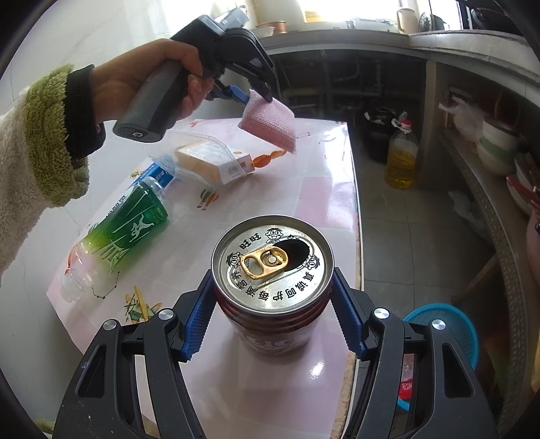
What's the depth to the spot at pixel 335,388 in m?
0.114
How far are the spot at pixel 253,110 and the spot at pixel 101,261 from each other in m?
0.293
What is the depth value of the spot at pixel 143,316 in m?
0.181
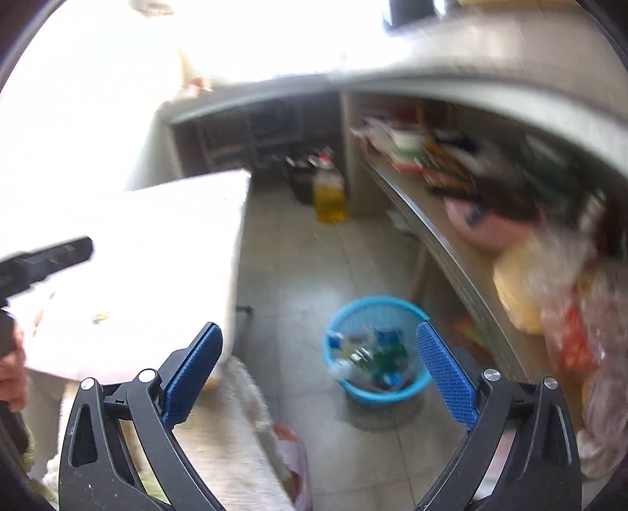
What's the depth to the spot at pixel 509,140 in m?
0.591
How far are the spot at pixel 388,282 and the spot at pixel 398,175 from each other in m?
0.390
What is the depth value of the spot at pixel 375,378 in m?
0.466
